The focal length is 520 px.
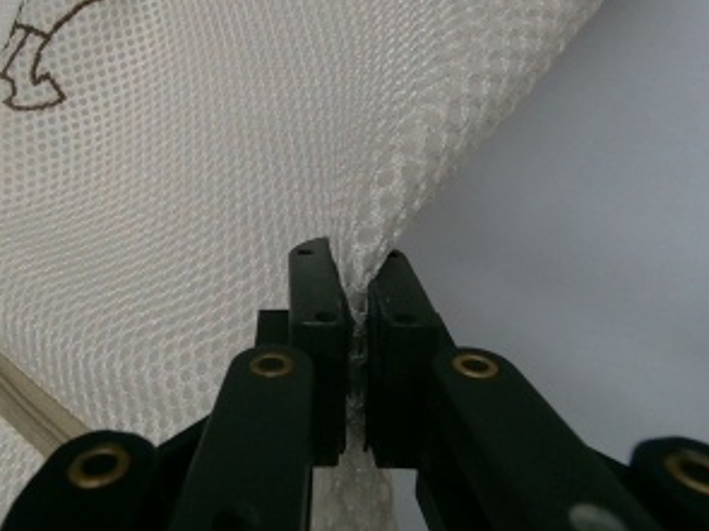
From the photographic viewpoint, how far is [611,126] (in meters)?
0.181

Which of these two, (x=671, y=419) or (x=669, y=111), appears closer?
(x=671, y=419)

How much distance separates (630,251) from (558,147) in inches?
1.63

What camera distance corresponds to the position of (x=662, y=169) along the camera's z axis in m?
0.173

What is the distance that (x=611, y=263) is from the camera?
6.32 inches

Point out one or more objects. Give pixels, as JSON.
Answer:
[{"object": "mesh", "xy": [248, 157]}]

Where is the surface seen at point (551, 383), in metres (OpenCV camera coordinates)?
(0.052, 0.032, 0.147)

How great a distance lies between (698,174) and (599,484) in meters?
0.151

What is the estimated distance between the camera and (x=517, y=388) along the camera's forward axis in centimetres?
6.8

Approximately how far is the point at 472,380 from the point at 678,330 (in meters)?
0.108

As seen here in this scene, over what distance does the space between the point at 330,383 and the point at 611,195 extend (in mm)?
126

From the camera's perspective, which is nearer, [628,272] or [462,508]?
[462,508]

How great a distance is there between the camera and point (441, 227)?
0.171 metres

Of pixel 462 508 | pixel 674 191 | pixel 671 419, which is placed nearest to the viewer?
pixel 462 508

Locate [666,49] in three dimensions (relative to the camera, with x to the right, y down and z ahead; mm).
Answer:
(108, -75, 194)

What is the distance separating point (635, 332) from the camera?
151 mm

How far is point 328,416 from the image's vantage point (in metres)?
0.085

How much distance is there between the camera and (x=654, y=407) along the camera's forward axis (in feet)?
0.466
